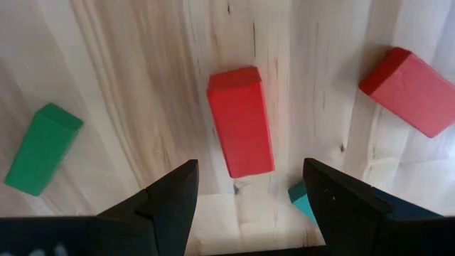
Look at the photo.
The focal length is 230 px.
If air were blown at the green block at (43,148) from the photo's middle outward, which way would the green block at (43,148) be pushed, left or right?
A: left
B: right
A
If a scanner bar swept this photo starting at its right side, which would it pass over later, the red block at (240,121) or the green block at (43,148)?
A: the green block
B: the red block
A
